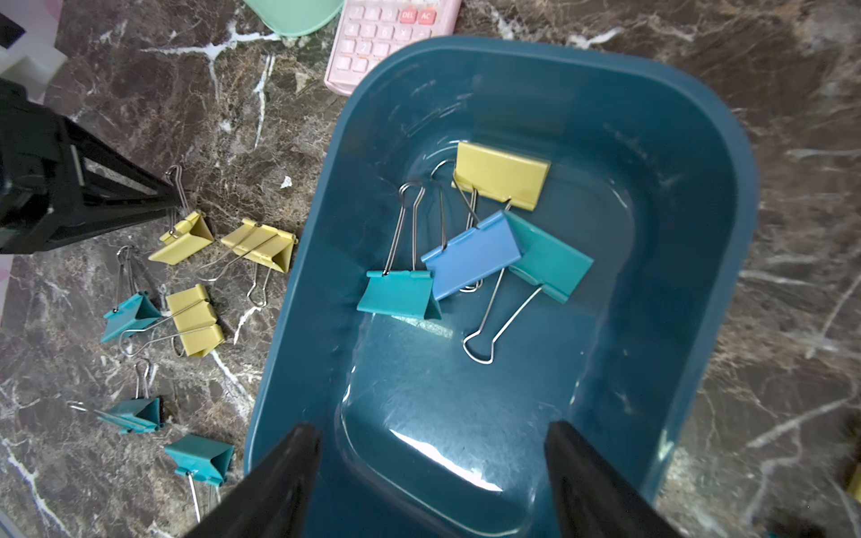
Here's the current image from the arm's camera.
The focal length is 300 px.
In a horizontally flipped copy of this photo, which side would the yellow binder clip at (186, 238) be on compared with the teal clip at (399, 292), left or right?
right
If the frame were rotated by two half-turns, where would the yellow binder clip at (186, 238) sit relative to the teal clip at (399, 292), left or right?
left
